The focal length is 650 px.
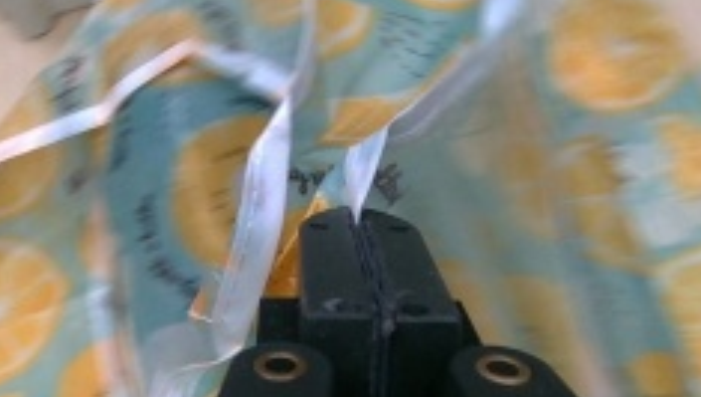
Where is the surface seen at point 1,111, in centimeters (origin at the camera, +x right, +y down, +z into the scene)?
(-14.0, -3.5, 24.9)

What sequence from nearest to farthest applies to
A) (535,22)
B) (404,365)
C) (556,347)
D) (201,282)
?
1. (404,365)
2. (201,282)
3. (556,347)
4. (535,22)

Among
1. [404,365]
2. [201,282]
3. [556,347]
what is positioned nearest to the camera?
[404,365]

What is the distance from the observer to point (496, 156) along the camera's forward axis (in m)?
0.23

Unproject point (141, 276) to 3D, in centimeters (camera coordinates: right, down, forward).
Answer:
(-5.6, 2.1, 16.8)

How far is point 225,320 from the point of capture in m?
0.15

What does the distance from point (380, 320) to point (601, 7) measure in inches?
8.86

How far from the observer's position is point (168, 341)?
0.16 metres

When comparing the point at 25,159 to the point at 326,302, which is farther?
the point at 25,159

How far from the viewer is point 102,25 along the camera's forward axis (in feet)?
0.62

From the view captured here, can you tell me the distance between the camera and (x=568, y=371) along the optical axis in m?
0.20

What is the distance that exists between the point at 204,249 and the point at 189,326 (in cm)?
2.0

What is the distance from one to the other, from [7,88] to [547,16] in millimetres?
218

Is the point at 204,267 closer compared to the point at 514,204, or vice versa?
the point at 204,267

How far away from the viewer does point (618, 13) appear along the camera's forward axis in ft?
0.86

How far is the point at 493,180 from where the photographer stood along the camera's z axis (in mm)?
225

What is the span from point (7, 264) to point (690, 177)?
0.23 m

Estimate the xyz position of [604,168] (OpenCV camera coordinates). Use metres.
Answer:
(0.089, -0.010, 0.239)

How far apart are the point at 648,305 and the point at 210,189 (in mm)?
143

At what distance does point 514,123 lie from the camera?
0.788 feet

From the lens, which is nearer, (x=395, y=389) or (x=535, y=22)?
(x=395, y=389)

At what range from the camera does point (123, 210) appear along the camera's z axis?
0.579ft

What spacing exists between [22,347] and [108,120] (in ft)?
0.27
